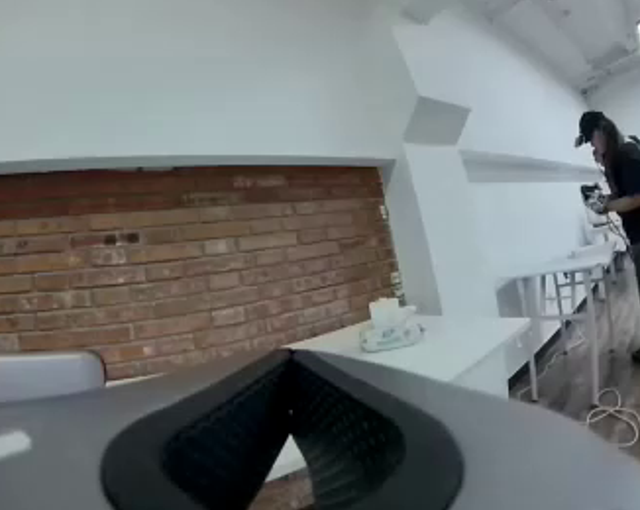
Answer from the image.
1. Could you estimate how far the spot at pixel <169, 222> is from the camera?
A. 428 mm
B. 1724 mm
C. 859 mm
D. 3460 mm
C
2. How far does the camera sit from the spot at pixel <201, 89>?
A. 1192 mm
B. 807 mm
B
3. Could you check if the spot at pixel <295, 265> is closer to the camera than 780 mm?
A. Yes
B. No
B
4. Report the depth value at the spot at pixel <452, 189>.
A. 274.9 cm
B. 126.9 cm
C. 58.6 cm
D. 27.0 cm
B
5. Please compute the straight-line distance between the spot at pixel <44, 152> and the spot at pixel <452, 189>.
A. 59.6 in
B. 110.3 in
A
